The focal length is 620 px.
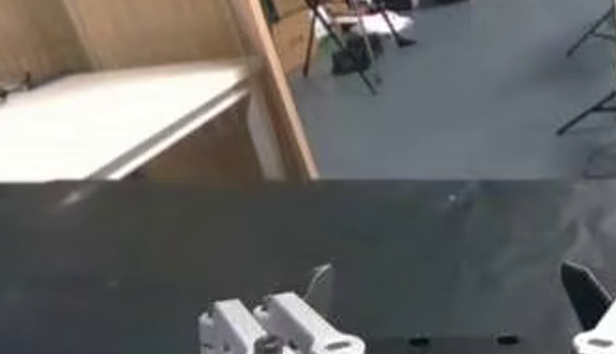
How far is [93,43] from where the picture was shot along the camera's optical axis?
1900mm

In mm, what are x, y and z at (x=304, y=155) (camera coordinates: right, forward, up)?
(-3, 1372, 49)

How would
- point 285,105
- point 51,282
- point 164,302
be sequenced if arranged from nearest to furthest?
1. point 164,302
2. point 51,282
3. point 285,105

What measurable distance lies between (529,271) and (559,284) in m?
0.029

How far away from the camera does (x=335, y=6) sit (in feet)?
16.041

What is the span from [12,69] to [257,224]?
1898 millimetres

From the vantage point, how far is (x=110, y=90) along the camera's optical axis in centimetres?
150.2

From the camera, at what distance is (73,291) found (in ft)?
2.196

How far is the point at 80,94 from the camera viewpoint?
1.553m

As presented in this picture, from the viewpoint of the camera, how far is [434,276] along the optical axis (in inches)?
19.93

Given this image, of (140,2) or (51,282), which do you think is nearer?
(51,282)

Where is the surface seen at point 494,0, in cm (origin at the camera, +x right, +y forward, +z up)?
(149.8, 470.7, 142.2)

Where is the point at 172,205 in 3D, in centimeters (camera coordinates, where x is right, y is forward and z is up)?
(-15.9, 78.6, -3.3)

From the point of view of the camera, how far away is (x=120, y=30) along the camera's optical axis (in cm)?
185.1

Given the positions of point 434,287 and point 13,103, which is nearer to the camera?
point 434,287

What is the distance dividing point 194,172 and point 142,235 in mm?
1206

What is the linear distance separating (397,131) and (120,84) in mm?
1624

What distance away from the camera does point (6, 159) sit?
3.911 ft

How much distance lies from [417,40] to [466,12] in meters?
0.603

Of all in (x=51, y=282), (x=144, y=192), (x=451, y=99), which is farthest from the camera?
(x=451, y=99)

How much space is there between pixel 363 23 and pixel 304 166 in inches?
119.26

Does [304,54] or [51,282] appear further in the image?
[304,54]

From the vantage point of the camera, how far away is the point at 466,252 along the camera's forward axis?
52.0cm
